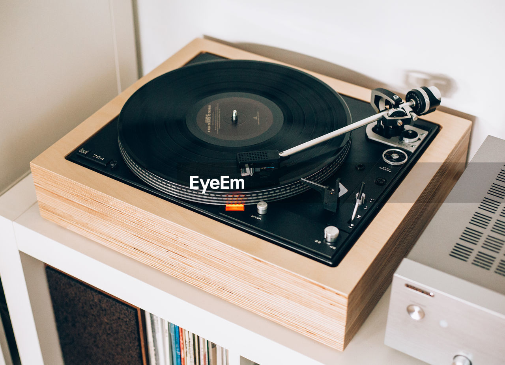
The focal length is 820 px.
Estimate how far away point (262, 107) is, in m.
1.023
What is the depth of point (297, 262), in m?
0.860
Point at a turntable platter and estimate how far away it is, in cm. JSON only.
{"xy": [215, 136], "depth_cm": 97.5}
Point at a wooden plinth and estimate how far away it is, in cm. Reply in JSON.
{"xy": [240, 251], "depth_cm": 87.3}
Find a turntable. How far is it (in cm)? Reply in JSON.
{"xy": [259, 181], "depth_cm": 91.2}
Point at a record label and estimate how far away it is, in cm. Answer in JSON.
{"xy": [245, 124], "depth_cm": 99.8}
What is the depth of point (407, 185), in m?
0.951
